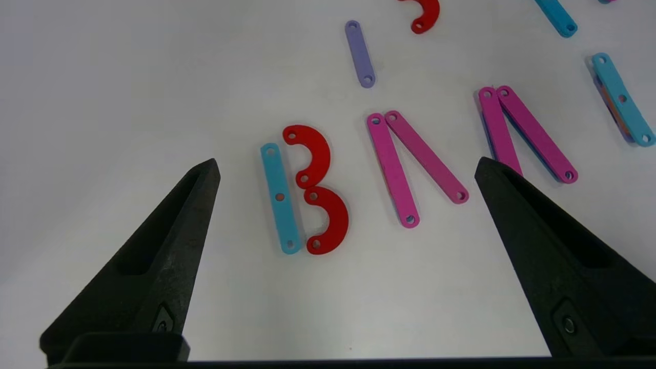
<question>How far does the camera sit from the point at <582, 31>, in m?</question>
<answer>0.398</answer>
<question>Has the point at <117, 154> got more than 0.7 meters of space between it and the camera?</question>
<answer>nope</answer>
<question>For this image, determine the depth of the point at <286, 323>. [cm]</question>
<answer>32.9</answer>
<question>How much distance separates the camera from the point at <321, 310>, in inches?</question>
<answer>13.1</answer>
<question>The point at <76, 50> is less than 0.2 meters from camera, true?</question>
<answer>nope</answer>
